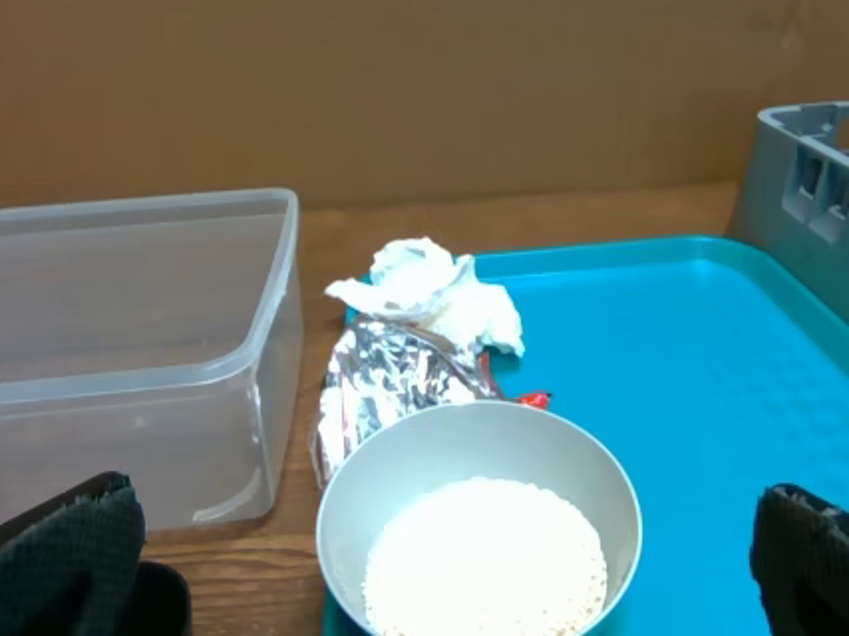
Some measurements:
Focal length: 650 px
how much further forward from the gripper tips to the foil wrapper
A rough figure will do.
roughly 20 centimeters
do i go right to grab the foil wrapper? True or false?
false
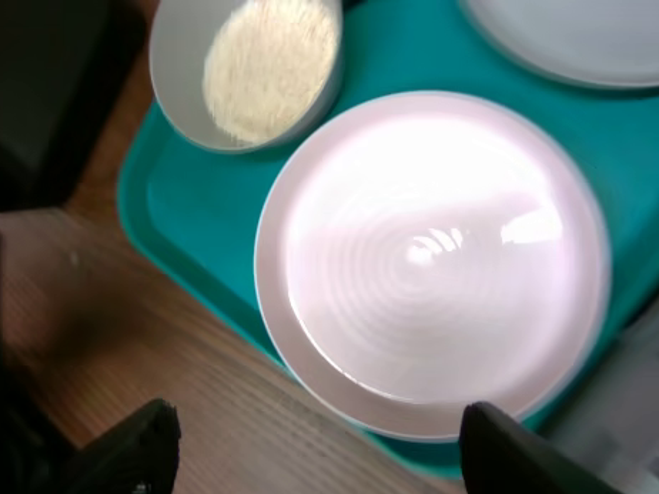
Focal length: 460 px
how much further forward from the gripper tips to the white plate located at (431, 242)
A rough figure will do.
roughly 17 centimeters
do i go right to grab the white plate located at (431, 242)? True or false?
true
